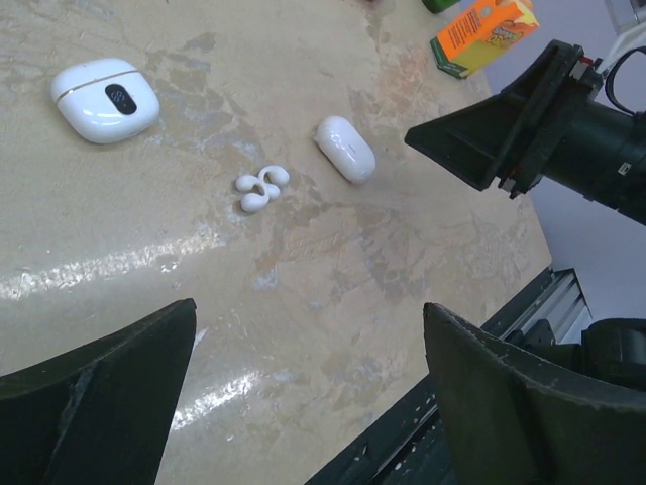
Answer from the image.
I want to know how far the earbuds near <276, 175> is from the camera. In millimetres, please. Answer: 302 millimetres
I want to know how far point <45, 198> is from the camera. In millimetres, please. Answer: 209 millimetres
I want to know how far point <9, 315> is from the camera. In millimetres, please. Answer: 188 millimetres
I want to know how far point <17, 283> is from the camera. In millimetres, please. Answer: 193 millimetres
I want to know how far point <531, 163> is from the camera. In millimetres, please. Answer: 261 millimetres
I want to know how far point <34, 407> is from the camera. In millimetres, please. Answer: 64 millimetres
